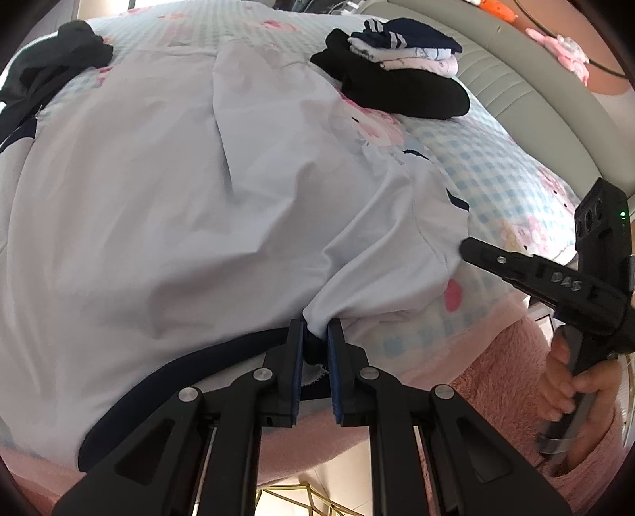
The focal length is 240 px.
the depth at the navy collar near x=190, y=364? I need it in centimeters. About 9.4 centimetres.
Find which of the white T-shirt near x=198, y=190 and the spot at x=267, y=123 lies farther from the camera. Farther: the spot at x=267, y=123
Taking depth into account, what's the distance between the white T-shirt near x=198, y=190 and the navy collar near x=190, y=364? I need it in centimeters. Around 9.3 centimetres.
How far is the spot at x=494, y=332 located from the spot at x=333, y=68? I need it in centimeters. Roughly 48.7 centimetres.
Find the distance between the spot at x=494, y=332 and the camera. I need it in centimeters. Maybe 21.3 centimetres.
